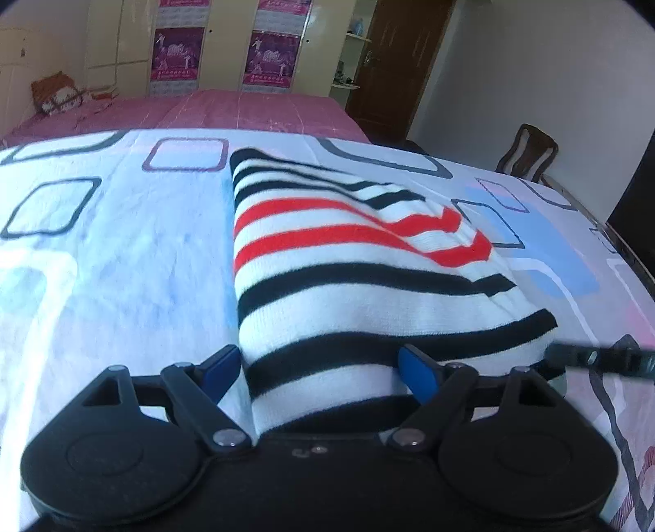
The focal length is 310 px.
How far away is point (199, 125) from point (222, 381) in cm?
119.1

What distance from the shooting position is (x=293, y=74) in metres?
2.03

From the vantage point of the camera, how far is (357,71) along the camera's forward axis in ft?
8.12

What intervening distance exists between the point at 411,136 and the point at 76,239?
11.880ft

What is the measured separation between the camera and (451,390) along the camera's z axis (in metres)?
0.08

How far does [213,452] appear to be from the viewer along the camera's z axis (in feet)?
0.18

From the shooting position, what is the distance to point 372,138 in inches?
114.08

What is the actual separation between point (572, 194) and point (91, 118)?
2.99m

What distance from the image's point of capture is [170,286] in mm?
202

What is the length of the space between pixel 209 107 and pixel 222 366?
149.3 cm

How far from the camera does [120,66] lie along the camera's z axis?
1.50 meters

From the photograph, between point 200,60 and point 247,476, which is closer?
point 247,476

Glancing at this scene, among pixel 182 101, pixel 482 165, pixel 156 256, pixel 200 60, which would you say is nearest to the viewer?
pixel 156 256

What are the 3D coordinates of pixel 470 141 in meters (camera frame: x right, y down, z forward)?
(1.403, -1.261, 2.383)

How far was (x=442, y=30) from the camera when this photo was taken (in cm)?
225.3

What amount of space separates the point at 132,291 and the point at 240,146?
302mm

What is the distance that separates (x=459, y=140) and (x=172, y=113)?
2.52m

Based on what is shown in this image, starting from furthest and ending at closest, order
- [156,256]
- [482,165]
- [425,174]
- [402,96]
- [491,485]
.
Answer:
[402,96], [482,165], [425,174], [156,256], [491,485]

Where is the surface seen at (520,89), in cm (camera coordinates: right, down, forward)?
(163.9, -153.4, 173.4)

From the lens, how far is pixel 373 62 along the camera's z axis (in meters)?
2.44

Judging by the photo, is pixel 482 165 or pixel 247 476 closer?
pixel 247 476

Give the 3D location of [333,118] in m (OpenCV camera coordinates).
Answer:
(0.070, -0.815, 1.423)

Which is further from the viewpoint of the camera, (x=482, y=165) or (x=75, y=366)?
(x=482, y=165)
